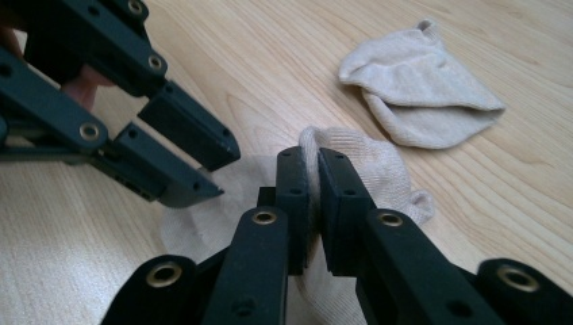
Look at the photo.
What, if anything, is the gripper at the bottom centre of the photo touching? A piece of beige fabric
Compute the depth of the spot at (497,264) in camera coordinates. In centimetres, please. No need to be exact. 6 cm
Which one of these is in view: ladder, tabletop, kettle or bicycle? Tabletop
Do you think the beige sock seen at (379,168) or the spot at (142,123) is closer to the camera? the beige sock seen at (379,168)
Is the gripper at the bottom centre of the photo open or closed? The gripper is closed.
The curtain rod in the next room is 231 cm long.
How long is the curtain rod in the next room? The curtain rod is 231 cm long.
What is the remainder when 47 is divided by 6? The remainder is 5.
